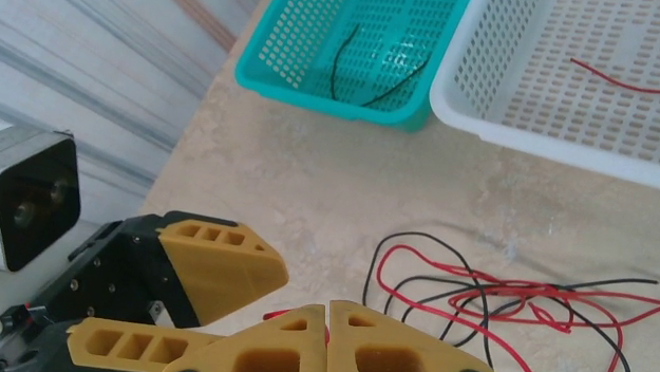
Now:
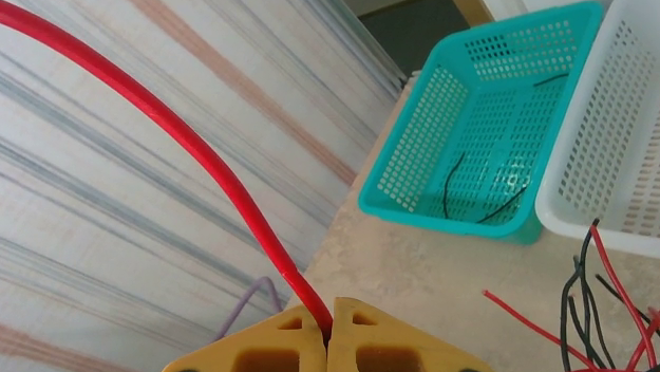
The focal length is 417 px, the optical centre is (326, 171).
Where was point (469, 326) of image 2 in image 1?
[346, 210]
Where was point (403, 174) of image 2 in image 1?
[289, 44]
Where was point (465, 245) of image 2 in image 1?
[349, 128]
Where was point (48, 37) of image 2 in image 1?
moved
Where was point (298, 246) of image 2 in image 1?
[165, 119]
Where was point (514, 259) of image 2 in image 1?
[398, 145]
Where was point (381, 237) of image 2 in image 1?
[261, 114]
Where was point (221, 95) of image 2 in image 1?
out of view
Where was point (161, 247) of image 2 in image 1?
out of view
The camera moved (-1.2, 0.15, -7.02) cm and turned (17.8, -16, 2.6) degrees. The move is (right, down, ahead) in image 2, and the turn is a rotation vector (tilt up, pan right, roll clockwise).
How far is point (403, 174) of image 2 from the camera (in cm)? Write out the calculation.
In image 1: (289, 44)
Lens distortion: small
Corrected for the turn = (289, 44) rotated by (-17.8, 16, -2.6) degrees = (404, 176)
Disparity in y = 176 − 174 = 2 px, too small to triangulate
Estimated depth ≈ 66.4 cm
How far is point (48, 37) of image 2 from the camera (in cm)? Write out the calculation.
In image 1: it moved, so can't triangulate
Estimated depth ≈ 6.6 cm
